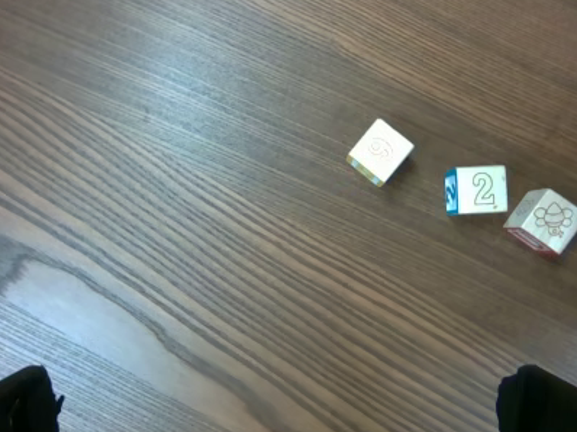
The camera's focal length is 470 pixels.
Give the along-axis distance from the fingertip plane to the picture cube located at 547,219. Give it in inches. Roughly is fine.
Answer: Something like 7 inches.
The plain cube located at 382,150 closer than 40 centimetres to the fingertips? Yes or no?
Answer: yes
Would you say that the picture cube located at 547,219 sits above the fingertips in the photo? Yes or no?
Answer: Yes.
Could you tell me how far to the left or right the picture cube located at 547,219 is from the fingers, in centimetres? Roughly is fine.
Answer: 16 centimetres right.
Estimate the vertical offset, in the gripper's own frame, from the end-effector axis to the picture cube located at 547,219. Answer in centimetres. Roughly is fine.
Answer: Shift 5 centimetres down.
